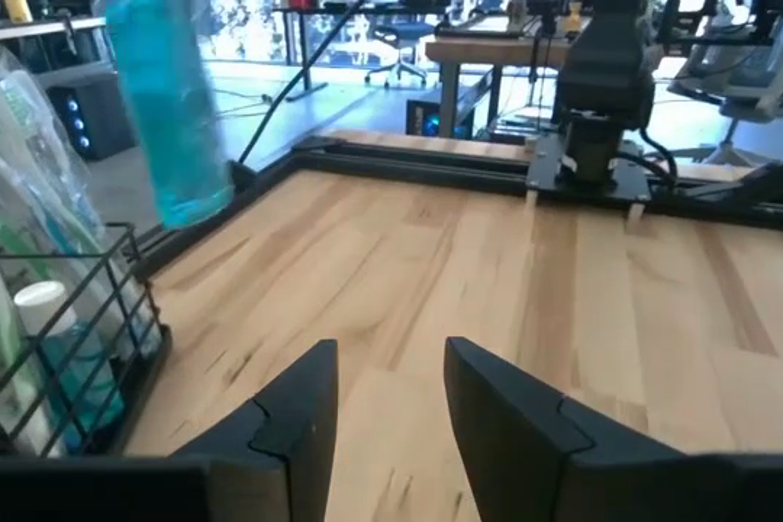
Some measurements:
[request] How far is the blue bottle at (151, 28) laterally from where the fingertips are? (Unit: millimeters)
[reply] left: 62 mm
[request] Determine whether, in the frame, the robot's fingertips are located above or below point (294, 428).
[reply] above
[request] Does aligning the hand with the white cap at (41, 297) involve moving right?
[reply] no
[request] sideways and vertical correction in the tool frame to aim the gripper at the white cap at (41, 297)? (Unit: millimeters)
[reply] left: 163 mm, then down: 37 mm
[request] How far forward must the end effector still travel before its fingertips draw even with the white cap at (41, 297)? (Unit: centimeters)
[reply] approx. 11.2 cm
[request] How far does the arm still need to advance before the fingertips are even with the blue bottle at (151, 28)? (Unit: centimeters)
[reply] approx. 3.6 cm
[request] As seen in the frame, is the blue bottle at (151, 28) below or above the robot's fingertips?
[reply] above
